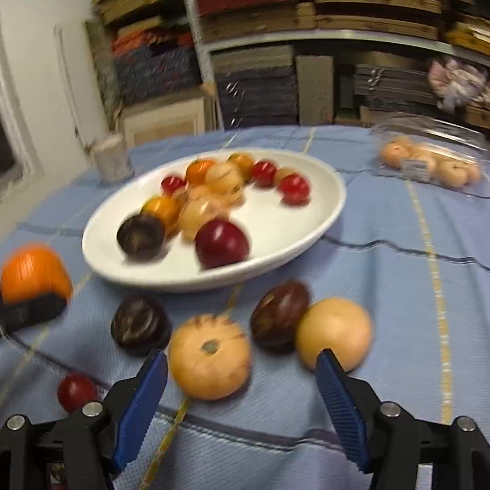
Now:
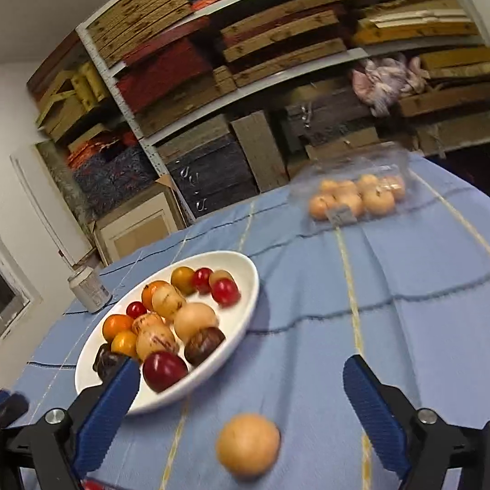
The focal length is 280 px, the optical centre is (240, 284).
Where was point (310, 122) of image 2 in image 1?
[375, 87]
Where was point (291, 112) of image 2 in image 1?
[360, 70]
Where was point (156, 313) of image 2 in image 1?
[207, 188]
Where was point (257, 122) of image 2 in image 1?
[322, 66]
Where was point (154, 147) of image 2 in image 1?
[209, 54]
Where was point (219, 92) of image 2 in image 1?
[296, 24]
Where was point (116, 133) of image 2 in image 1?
[171, 31]
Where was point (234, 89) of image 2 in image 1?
[313, 28]
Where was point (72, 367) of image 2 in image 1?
[78, 233]
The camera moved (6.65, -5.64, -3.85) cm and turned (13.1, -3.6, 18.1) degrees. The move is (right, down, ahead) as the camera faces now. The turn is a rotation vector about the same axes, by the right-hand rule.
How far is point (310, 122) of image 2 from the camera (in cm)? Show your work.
Match in image 1: (375, 87)
Lens distortion: too large to triangulate
Estimated depth: about 108.0 cm
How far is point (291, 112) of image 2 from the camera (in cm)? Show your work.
Match in image 1: (360, 70)
Lens distortion: too large to triangulate
Estimated depth: about 107.6 cm
